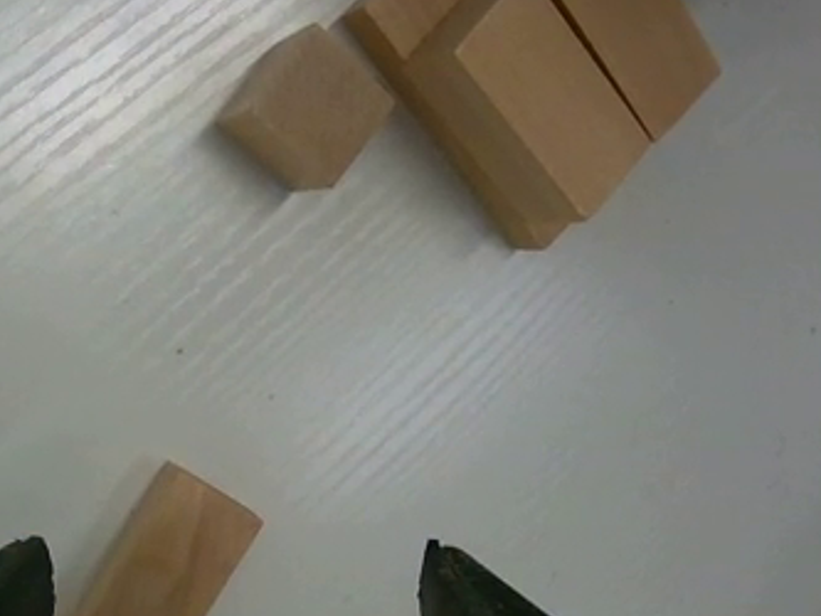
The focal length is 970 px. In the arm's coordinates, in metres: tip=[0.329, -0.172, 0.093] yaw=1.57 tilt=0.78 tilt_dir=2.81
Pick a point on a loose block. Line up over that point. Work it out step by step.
Loose block: at (161, 575)
Going straight down, the gripper lands at: (133, 474)
Offset right in the image ≈ 0.005 m
Offset up in the image ≈ -0.023 m
Image right, in the arm's axes = (cos(yaw), sin(yaw)) = (cos(1.57), sin(1.57)) = (0.001, 1.000)
Image up, in the arm's axes = (-sin(yaw), cos(yaw)) = (-1.000, 0.001)
Move = offset right · image right + offset up · image up = 0.005 · (0.001, 1.000) + (-0.023) · (-1.000, 0.001) = (0.023, 0.005) m
New position = tip + move = (0.329, -0.172) + (0.023, 0.005) = (0.352, -0.167) m
Distance to move = √(0.023² + 0.005²) = 0.024 m
Lined up already (within 0.02 m)? 0.024 ≥ 0.02, so no
